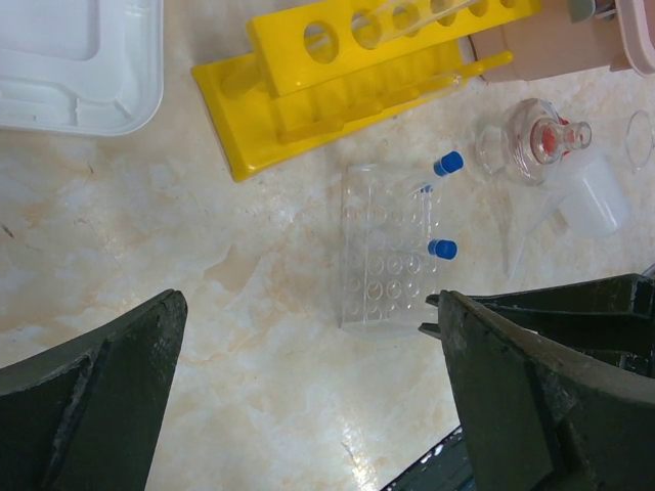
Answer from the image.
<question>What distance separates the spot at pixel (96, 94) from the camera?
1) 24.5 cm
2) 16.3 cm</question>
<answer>1)</answer>
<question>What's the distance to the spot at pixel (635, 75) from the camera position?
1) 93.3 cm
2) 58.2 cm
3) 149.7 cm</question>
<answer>2)</answer>
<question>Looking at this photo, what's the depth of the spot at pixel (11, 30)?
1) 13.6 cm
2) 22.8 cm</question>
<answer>2)</answer>
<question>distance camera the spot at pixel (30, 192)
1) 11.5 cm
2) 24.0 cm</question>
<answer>2)</answer>
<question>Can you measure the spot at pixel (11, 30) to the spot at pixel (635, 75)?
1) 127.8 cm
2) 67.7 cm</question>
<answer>2)</answer>
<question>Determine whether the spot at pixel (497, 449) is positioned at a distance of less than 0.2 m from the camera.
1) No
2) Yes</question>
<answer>2)</answer>
